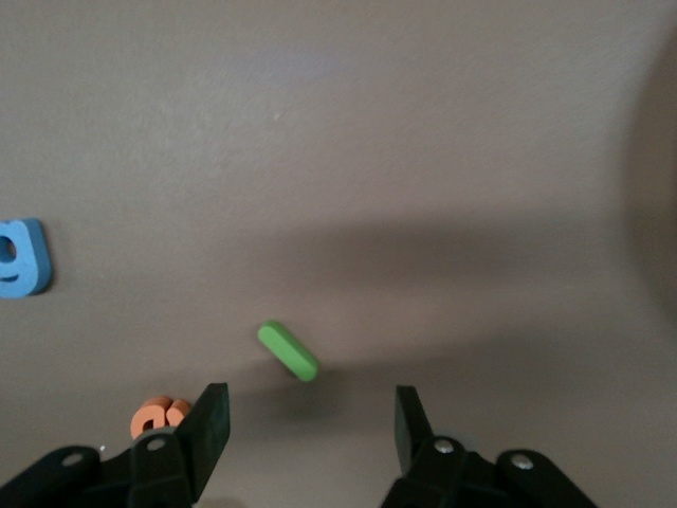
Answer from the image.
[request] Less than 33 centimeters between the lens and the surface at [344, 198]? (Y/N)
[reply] Y
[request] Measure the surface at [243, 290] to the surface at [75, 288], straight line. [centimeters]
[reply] Approximately 7.6 centimeters
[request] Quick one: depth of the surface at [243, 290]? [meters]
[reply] Approximately 0.183 meters
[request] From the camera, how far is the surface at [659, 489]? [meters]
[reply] Approximately 0.198 meters
